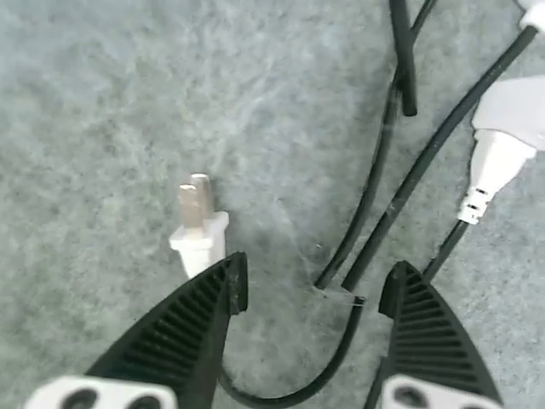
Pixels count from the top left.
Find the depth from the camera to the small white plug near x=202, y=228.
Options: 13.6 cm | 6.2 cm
13.6 cm
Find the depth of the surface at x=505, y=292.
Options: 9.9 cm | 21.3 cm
21.3 cm
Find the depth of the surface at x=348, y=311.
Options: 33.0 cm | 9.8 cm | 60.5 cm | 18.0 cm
18.0 cm
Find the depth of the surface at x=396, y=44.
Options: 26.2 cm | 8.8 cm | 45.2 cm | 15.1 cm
15.1 cm
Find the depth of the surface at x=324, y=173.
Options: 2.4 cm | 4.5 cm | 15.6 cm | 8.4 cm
15.6 cm
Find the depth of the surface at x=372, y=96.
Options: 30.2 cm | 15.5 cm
15.5 cm
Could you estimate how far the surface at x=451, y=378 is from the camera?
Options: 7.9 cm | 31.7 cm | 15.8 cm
7.9 cm
